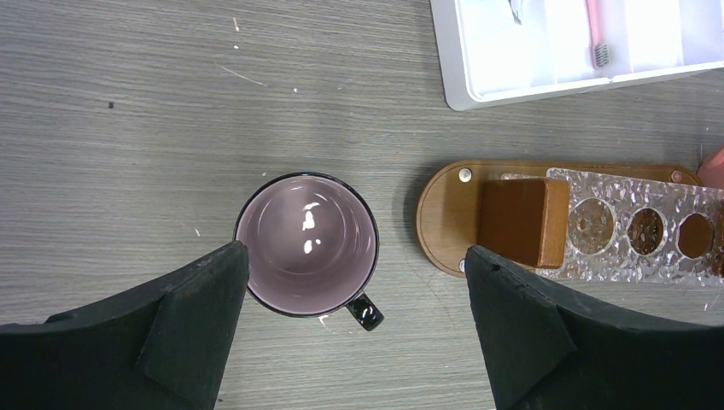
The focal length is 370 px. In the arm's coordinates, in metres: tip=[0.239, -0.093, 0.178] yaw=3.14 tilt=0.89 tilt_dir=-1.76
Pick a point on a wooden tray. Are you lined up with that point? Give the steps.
Wooden tray: pixel (446, 218)
Where the gripper would land if lowered vertically: (317, 229)
Gap right in the image ≈ 0.105 m
Gap up in the image ≈ 0.009 m
Image right, in the arm's axes = (cos(yaw), sin(yaw)) = (cos(3.14), sin(3.14)) = (-1.000, 0.002)
Image up, in the arm's axes = (-sin(yaw), cos(yaw)) = (-0.002, -1.000)
Move = gap right × image right + gap up × image up = 0.105 × (-1.000, 0.002) + 0.009 × (-0.002, -1.000) = (-0.105, -0.009) m
Goal = tip + move = (0.239, -0.093) + (-0.105, -0.009) = (0.134, -0.102) m
Distance to move = √((-0.105)² + (-0.009)²) = 0.105 m
Lined up (within 0.02 m)? 0.105 ≥ 0.02, so no
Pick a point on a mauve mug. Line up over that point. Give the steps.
Mauve mug: pixel (305, 230)
Where the gripper would land if lowered vertically: (317, 229)
Gap right in the image ≈ -0.010 m
Gap up in the image ≈ 0.000 m
Image right, in the arm's axes = (cos(yaw), sin(yaw)) = (cos(3.14), sin(3.14)) = (-1.000, 0.002)
Image up, in the arm's axes = (-sin(yaw), cos(yaw)) = (-0.002, -1.000)
Move = gap right × image right + gap up × image up = -0.010 × (-1.000, 0.002) + 0.000 × (-0.002, -1.000) = (0.010, 0.000) m
Goal = tip + move = (0.239, -0.093) + (0.010, 0.000) = (0.249, -0.093) m
Distance to move = √(0.010² + 0.000²) = 0.010 m
Already lined up (within 0.02 m)? 0.010 < 0.02, so yes
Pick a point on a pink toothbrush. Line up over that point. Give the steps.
Pink toothbrush: pixel (599, 47)
Where the gripper would land if lowered vertically: (317, 229)
Gap right in the image ≈ 0.272 m
Gap up in the image ≈ 0.172 m
Image right, in the arm's axes = (cos(yaw), sin(yaw)) = (cos(3.14), sin(3.14)) = (-1.000, 0.002)
Image up, in the arm's axes = (-sin(yaw), cos(yaw)) = (-0.002, -1.000)
Move = gap right × image right + gap up × image up = 0.272 × (-1.000, 0.002) + 0.172 × (-0.002, -1.000) = (-0.272, -0.171) m
Goal = tip + move = (0.239, -0.093) + (-0.272, -0.171) = (-0.033, -0.264) m
Distance to move = √((-0.272)² + (-0.171)²) = 0.321 m
Already lined up (within 0.02 m)? 0.321 ≥ 0.02, so no
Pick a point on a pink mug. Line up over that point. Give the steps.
Pink mug: pixel (712, 166)
Where the gripper would land if lowered vertically: (317, 229)
Gap right in the image ≈ 0.398 m
Gap up in the image ≈ 0.059 m
Image right, in the arm's axes = (cos(yaw), sin(yaw)) = (cos(3.14), sin(3.14)) = (-1.000, 0.002)
Image up, in the arm's axes = (-sin(yaw), cos(yaw)) = (-0.002, -1.000)
Move = gap right × image right + gap up × image up = 0.398 × (-1.000, 0.002) + 0.059 × (-0.002, -1.000) = (-0.398, -0.058) m
Goal = tip + move = (0.239, -0.093) + (-0.398, -0.058) = (-0.159, -0.151) m
Distance to move = √((-0.398)² + (-0.058)²) = 0.402 m
Already lined up (within 0.02 m)? 0.402 ≥ 0.02, so no
